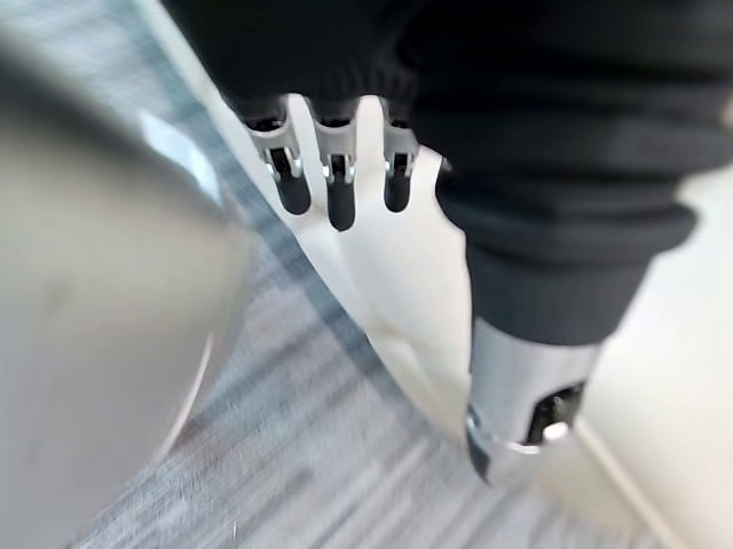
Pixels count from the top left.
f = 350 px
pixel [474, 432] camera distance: 8.1 cm
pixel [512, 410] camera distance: 7.2 cm
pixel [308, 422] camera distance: 63.5 cm
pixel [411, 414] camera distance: 72.6 cm
